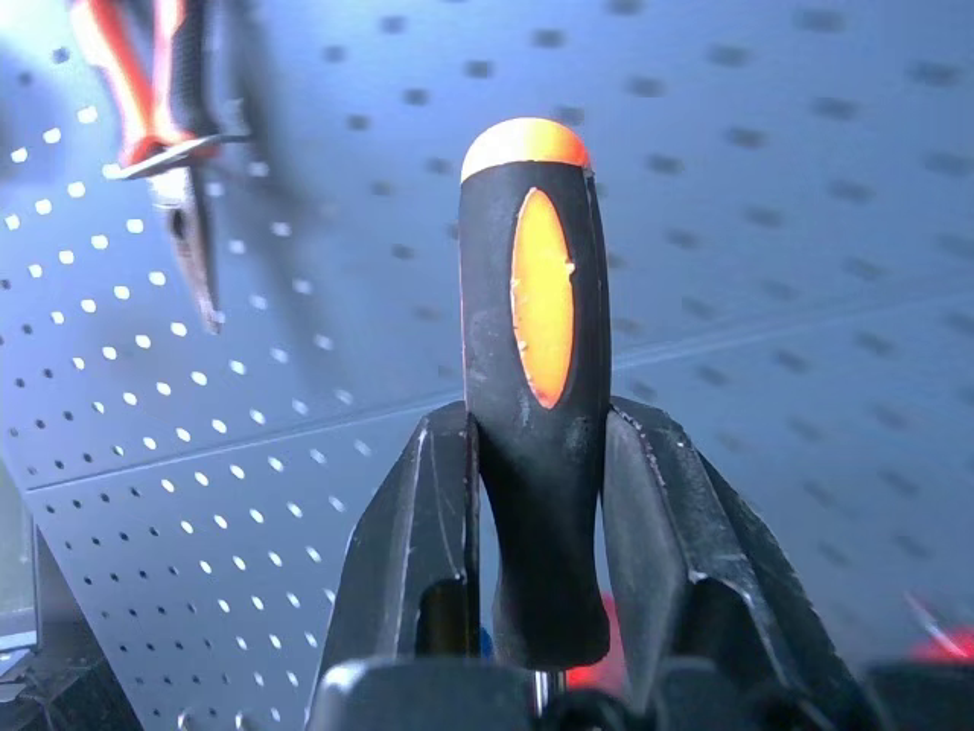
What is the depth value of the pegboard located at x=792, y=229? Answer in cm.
19.5 cm
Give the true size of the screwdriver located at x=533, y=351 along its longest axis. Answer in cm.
8.9 cm
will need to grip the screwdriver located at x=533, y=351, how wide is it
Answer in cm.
2.2 cm
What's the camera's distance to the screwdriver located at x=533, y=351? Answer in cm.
8.9 cm
